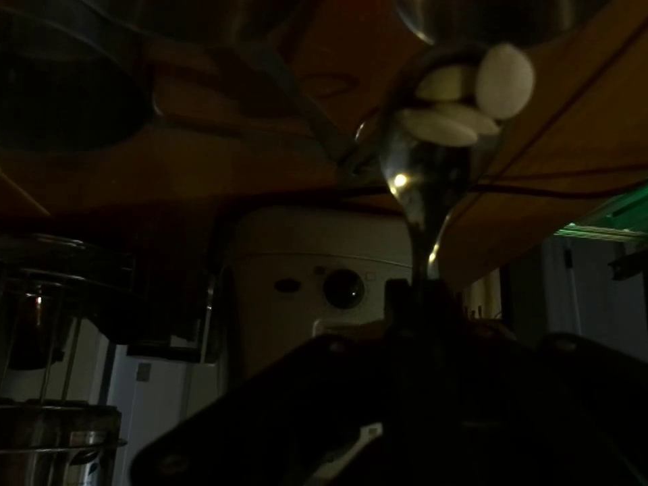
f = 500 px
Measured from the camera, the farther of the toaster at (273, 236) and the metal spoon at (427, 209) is the toaster.
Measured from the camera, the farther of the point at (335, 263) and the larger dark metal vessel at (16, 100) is the point at (335, 263).
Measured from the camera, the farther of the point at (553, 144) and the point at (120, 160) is the point at (120, 160).
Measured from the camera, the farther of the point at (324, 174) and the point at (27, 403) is the point at (27, 403).
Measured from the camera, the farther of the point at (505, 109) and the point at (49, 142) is the point at (49, 142).
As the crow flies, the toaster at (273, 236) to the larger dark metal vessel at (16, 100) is 6.4 inches.
